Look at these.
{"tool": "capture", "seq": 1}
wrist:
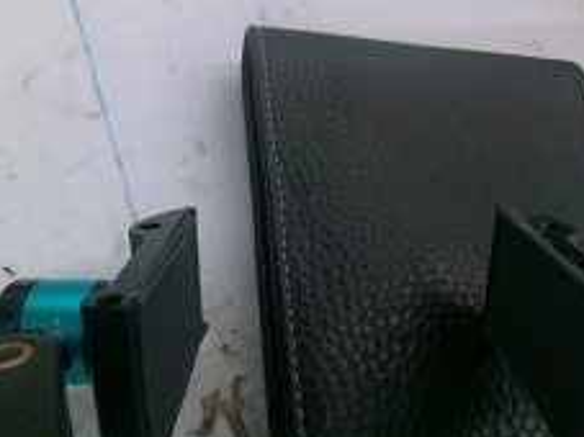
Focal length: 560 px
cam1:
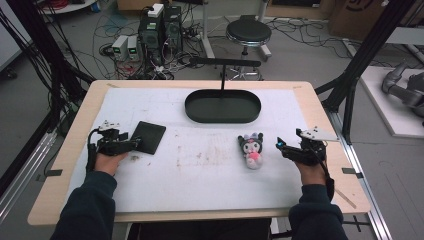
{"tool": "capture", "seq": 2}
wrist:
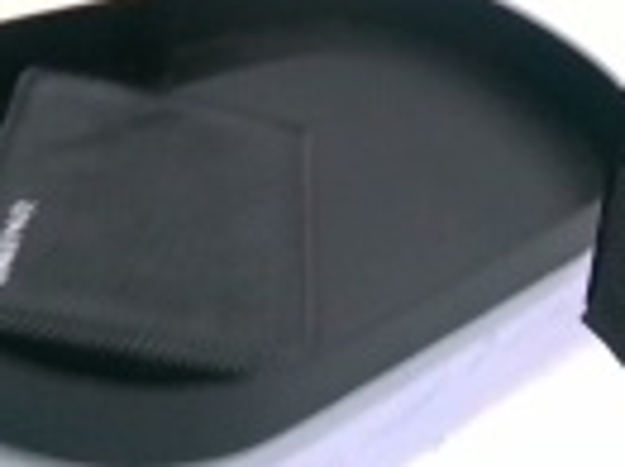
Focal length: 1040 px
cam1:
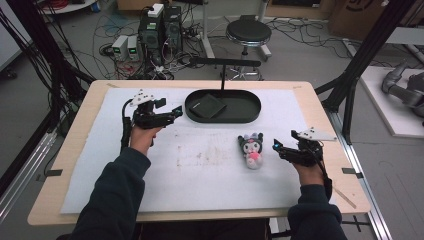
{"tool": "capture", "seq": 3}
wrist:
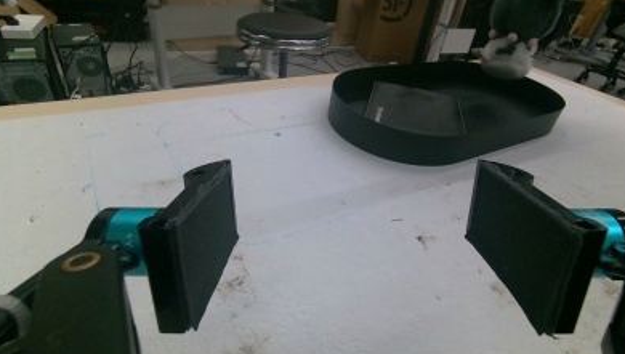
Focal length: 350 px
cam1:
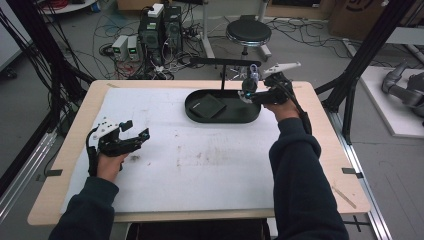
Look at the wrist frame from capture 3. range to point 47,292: 2.3 in
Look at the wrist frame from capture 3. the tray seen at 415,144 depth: 11.3 in
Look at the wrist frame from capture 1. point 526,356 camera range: 3.3 in
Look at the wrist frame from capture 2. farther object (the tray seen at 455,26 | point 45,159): the tray seen at 455,26
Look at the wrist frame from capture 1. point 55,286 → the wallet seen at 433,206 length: 2.9 in
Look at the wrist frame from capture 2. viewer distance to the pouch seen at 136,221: 11.4 in
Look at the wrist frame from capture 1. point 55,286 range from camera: 3.1 in
